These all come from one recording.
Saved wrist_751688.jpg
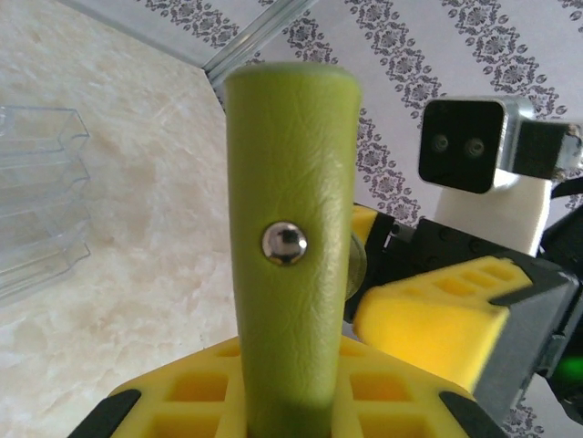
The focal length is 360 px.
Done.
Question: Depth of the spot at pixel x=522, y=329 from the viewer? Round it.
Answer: approximately 11 cm

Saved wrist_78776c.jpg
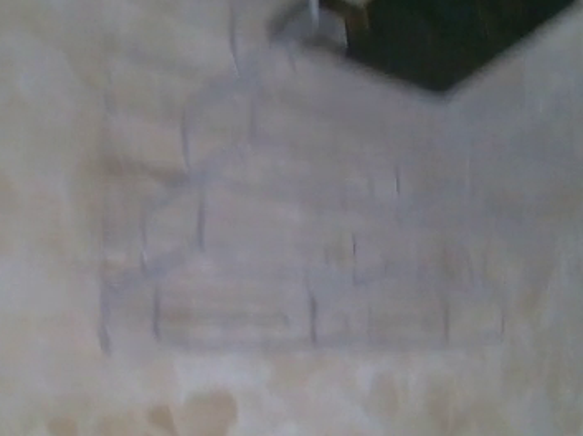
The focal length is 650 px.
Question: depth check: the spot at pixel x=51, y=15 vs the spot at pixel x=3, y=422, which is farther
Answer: the spot at pixel x=51, y=15

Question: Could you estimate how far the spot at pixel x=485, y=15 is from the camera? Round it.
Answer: approximately 20 cm

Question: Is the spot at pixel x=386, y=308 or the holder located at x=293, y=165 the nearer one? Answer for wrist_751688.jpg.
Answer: the holder located at x=293, y=165

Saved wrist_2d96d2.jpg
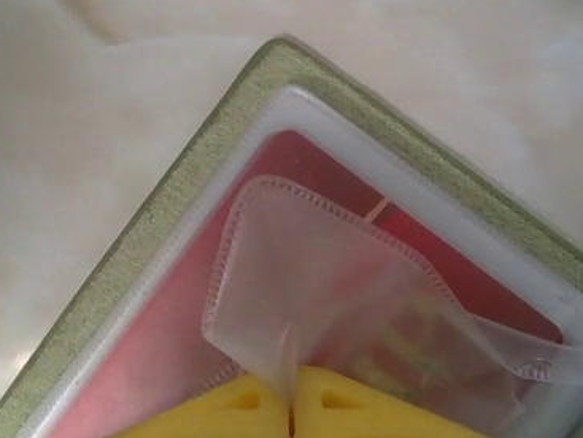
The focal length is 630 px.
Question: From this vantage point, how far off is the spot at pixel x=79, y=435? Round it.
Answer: approximately 11 cm

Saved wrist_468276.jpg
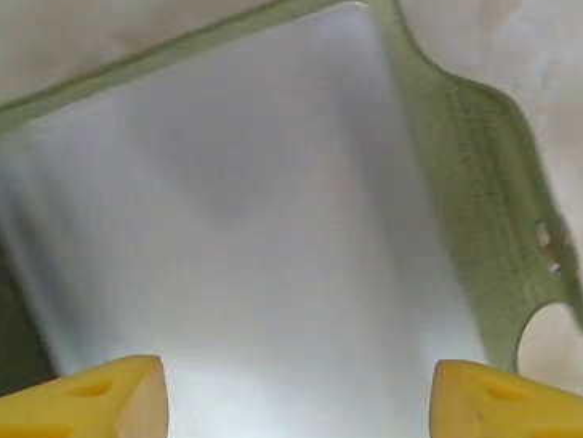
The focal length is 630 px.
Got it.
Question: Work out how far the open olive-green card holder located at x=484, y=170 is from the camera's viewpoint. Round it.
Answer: approximately 18 cm

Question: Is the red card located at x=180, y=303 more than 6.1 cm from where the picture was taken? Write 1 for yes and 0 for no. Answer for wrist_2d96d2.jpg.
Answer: 1

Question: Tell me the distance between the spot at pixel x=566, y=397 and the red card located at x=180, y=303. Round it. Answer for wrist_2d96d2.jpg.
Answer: approximately 6 cm

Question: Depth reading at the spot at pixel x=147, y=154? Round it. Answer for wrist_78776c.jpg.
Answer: approximately 23 cm

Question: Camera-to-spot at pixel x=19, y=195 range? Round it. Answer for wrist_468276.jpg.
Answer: approximately 12 cm

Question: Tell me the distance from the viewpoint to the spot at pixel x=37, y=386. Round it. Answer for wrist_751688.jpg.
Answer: approximately 25 cm

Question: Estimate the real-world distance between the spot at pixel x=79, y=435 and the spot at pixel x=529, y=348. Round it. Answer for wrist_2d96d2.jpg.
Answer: approximately 8 cm

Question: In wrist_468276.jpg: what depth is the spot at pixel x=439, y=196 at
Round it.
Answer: approximately 17 cm

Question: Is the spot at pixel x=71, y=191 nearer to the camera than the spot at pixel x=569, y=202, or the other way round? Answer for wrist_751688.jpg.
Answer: the spot at pixel x=71, y=191

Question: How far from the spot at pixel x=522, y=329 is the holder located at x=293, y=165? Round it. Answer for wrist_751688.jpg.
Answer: approximately 10 cm

